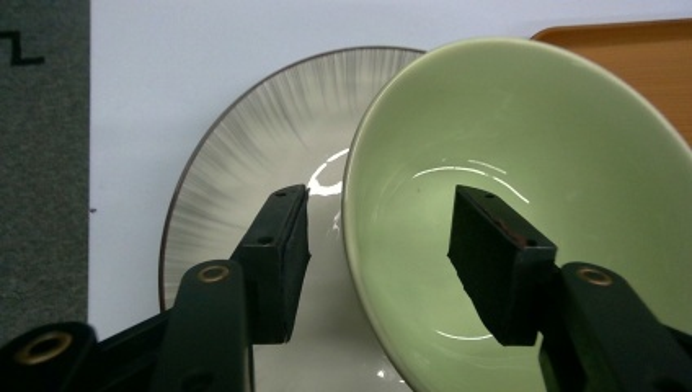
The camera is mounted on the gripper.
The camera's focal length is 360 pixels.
In this picture, how far from the camera is the plate at (260, 139) (cm)? Answer in a sentence. Don't guess: give none if it isn't shown.
From the lens, the plate at (260, 139) is about 15.4 centimeters away.
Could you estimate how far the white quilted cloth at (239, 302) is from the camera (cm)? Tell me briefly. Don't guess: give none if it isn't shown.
none
What is the depth value of the spot at (229, 56) (cm)? Answer in a sentence.
The range from the camera to the spot at (229, 56) is 18.0 centimeters.
What's the distance from my viewpoint to the bowl at (555, 164) (cm)? Answer in a sentence. Don't guess: give none if it isn't shown.
The camera's distance to the bowl at (555, 164) comes out to 14.8 centimeters.
